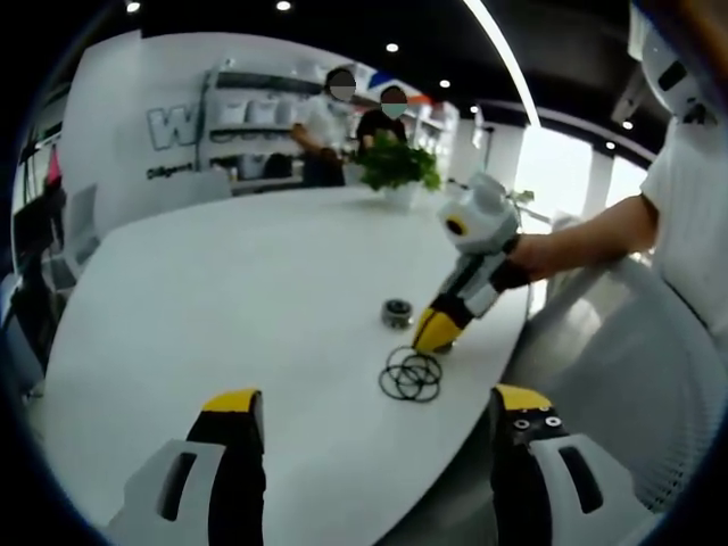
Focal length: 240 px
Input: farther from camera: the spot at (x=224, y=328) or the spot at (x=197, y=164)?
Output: spot at (x=197, y=164)
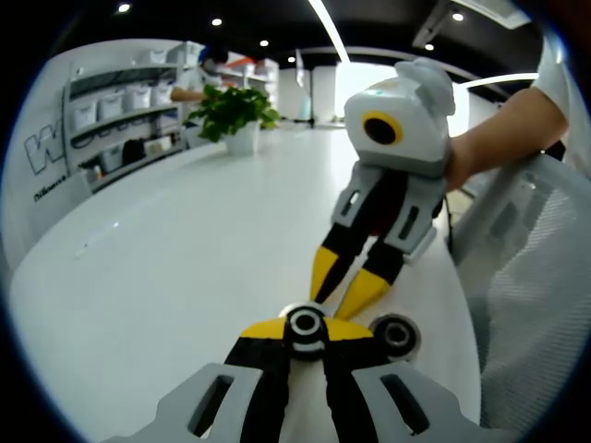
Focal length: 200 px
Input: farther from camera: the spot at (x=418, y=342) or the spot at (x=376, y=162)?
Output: spot at (x=376, y=162)
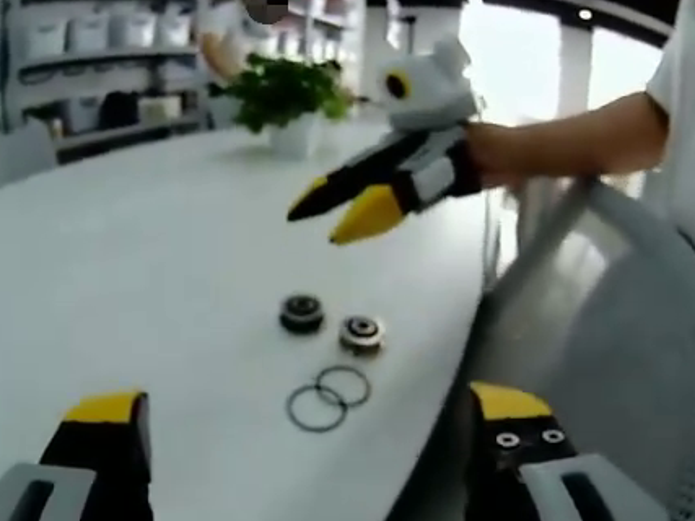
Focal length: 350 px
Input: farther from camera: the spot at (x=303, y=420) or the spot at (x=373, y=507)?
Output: spot at (x=303, y=420)
